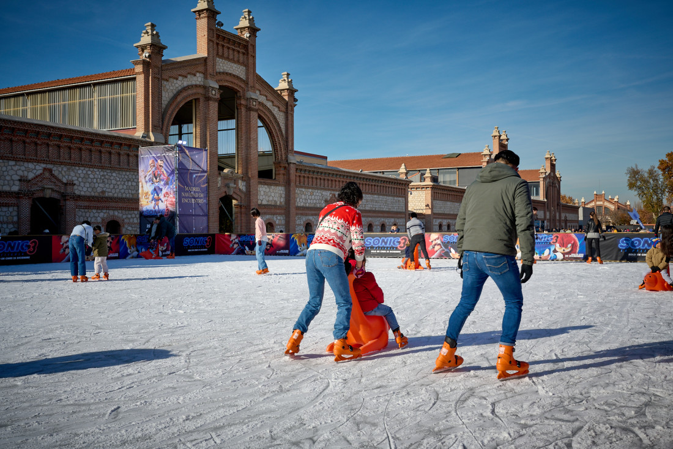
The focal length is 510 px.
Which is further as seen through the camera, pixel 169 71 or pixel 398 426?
pixel 169 71

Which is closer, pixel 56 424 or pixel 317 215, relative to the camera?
pixel 56 424

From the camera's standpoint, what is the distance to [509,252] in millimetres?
4090

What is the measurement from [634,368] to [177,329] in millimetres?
4897

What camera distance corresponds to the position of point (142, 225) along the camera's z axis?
24.4 metres

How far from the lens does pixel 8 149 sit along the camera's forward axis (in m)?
21.4

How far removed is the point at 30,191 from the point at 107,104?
25.0 feet

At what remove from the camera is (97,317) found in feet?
23.4

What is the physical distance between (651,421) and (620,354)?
71.9 inches

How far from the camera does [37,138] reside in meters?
22.2

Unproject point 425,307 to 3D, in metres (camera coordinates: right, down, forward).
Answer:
(1.38, 1.29, 7.91)

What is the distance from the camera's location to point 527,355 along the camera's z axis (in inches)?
194

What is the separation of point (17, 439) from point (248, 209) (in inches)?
1163

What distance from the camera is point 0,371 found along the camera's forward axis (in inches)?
173

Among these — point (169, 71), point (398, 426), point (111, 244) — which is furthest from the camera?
point (169, 71)

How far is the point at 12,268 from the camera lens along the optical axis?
53.7 feet

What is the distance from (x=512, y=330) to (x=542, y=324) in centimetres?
258

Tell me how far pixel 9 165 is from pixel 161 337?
19.7m

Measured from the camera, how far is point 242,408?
3461mm

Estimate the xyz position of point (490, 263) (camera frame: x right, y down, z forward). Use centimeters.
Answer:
(123, 31, 409)

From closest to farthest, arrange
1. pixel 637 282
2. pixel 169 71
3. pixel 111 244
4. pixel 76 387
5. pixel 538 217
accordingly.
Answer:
pixel 76 387
pixel 637 282
pixel 111 244
pixel 169 71
pixel 538 217

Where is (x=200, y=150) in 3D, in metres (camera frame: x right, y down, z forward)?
(-6.91, -3.76, 25.98)
